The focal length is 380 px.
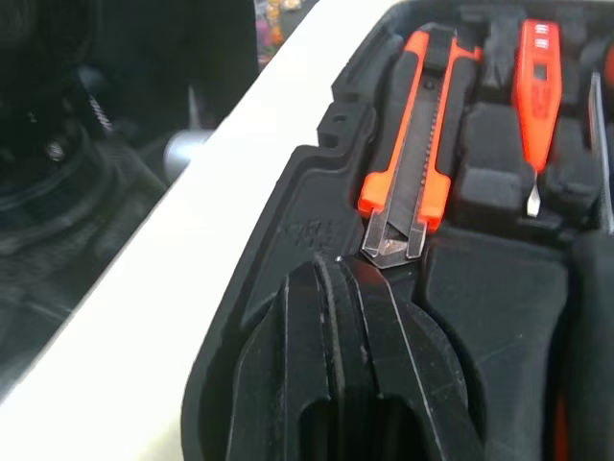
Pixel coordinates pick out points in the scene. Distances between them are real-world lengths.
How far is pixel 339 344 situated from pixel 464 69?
0.423 ft

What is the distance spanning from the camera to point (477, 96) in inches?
5.54

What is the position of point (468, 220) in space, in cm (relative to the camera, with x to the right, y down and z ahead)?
(4.8, -0.3, 11.0)

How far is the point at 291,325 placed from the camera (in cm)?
6.4

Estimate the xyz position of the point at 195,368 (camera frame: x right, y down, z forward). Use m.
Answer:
(-0.024, 0.030, 0.082)

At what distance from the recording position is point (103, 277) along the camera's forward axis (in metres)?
0.134

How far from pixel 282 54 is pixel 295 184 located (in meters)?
0.138

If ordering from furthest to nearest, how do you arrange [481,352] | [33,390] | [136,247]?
[136,247], [33,390], [481,352]

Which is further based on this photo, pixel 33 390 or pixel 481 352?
pixel 33 390

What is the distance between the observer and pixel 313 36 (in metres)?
0.233

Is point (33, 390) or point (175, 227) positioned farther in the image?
point (175, 227)

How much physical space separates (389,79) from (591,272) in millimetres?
94

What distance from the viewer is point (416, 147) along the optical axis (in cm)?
12.3

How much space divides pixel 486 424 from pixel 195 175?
13.7 cm

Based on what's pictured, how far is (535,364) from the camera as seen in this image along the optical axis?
8.1 cm

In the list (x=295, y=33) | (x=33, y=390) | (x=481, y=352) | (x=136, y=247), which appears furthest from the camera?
(x=295, y=33)

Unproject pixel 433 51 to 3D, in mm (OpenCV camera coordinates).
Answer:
(51, -71, 149)

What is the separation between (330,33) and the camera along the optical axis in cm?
23.5

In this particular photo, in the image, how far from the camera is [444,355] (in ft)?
0.210

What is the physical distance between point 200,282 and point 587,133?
0.137 m

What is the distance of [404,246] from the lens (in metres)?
0.106

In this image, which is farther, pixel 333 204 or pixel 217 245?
pixel 217 245
